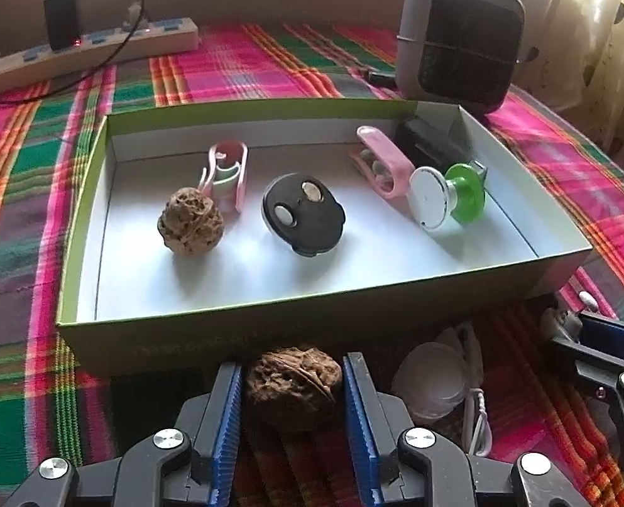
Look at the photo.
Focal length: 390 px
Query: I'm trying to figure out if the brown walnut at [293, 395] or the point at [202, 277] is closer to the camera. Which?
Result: brown walnut at [293, 395]
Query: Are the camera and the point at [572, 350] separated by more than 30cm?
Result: no
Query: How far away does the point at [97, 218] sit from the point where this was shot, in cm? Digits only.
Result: 16.3
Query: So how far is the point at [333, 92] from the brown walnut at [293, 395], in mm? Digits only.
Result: 287
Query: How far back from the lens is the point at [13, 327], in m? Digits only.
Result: 0.132
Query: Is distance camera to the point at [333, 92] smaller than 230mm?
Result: no
